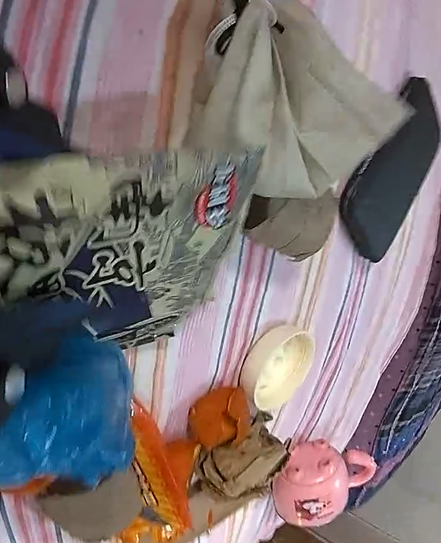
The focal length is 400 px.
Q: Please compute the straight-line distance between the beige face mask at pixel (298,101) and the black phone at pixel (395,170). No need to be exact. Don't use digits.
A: Seven inches.
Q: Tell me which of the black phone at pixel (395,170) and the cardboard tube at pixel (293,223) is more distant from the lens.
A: The black phone.
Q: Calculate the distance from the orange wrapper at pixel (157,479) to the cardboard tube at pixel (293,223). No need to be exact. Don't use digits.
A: Six inches.
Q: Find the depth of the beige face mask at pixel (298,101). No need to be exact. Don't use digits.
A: Six inches.
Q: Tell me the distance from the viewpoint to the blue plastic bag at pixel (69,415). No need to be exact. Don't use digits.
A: Four inches.
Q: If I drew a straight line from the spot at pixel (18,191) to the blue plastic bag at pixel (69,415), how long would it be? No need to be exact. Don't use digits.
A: Two inches.
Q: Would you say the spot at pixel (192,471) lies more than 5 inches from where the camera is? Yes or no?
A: Yes.
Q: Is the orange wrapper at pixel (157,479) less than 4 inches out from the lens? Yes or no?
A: No.
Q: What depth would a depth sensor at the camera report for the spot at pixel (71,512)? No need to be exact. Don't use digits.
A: Six inches.
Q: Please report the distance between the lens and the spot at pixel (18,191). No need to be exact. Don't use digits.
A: Three inches.
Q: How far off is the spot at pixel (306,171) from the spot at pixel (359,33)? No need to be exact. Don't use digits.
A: Six inches.
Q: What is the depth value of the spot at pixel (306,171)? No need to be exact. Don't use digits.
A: Six inches.
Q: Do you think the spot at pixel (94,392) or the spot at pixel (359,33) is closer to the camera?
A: The spot at pixel (94,392).
